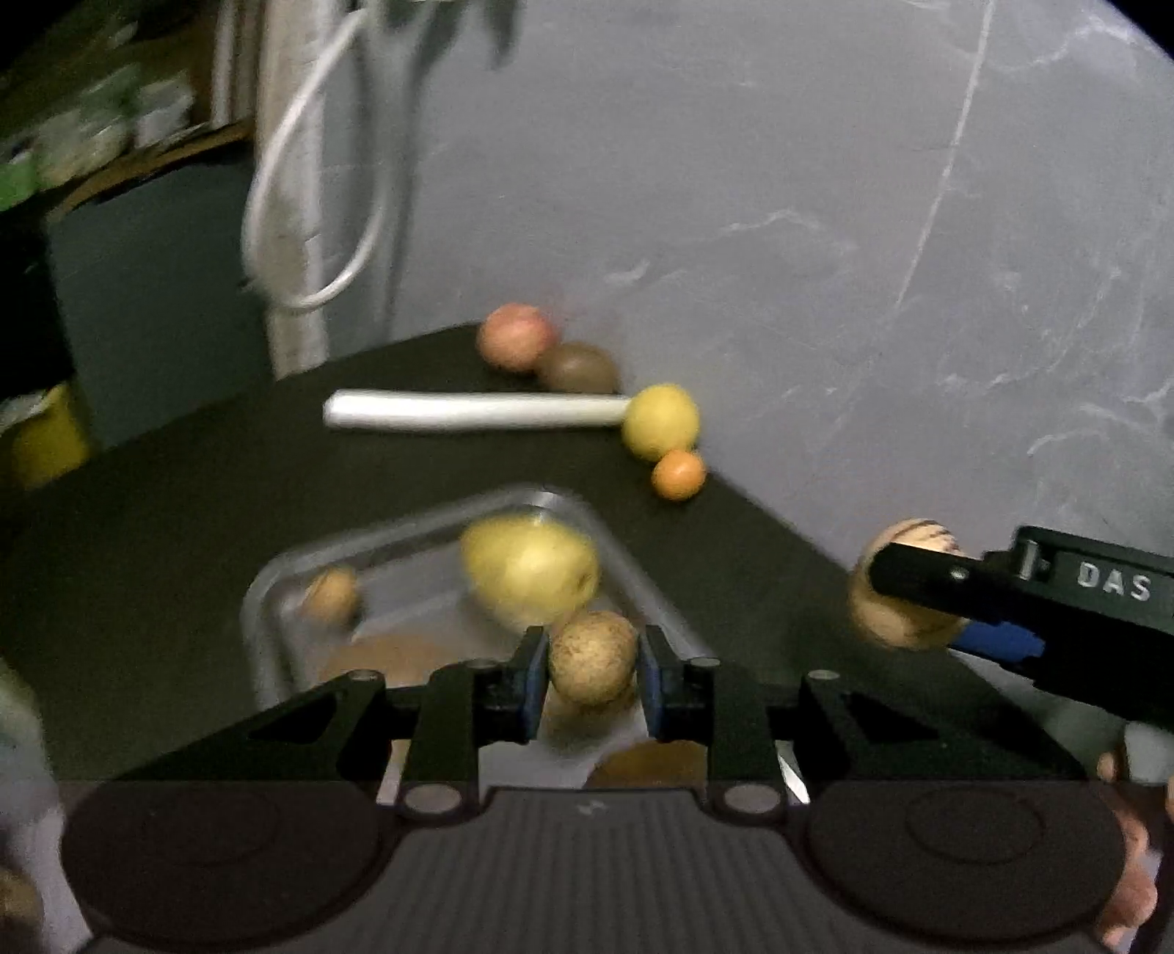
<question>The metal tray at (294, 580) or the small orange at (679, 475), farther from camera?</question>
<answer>small orange</answer>
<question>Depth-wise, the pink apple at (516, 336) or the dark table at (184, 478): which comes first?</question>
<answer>dark table</answer>
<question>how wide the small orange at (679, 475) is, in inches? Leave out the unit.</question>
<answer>1.5</answer>
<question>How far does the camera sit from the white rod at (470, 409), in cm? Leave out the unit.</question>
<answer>37.8</answer>
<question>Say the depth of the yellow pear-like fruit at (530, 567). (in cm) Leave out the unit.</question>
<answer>24.6</answer>
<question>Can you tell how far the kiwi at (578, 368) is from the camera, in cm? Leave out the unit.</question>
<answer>40.9</answer>
